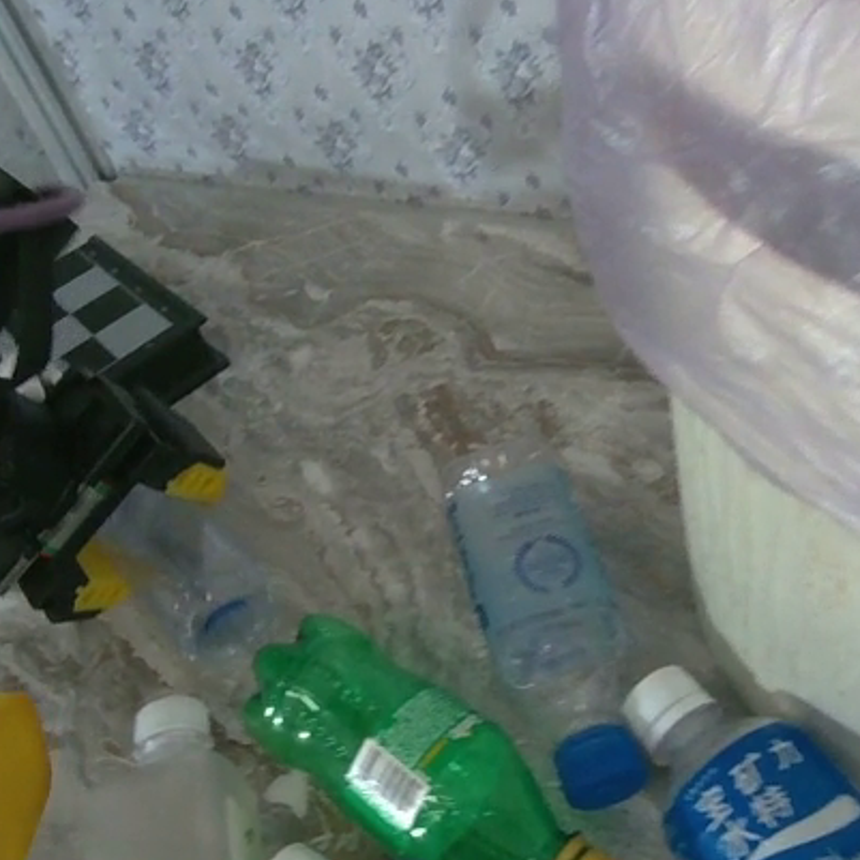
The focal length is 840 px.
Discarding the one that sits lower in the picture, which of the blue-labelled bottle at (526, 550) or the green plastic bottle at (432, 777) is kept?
the blue-labelled bottle
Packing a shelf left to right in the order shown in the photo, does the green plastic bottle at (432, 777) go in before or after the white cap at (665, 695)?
before
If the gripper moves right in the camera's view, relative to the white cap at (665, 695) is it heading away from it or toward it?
toward it
